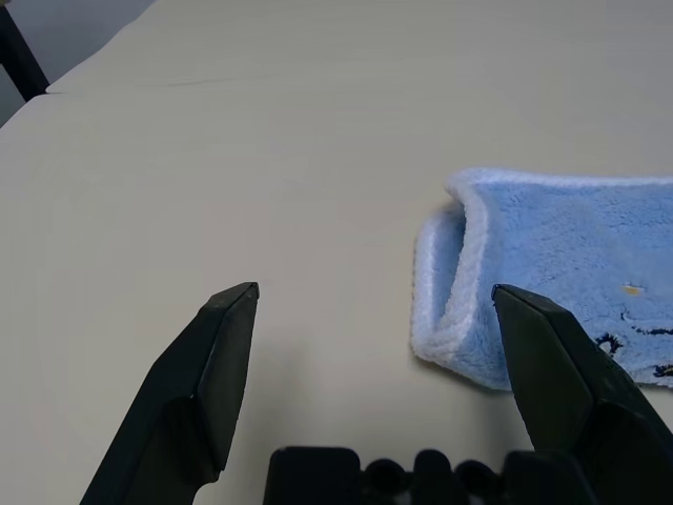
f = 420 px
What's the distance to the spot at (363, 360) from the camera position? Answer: approximately 0.146 metres
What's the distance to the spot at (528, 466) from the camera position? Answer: approximately 0.060 metres
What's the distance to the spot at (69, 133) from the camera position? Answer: approximately 0.317 metres
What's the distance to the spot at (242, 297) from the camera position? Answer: approximately 0.109 metres
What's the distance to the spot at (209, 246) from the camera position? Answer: approximately 0.200 metres
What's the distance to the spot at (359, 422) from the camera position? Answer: approximately 0.131 metres
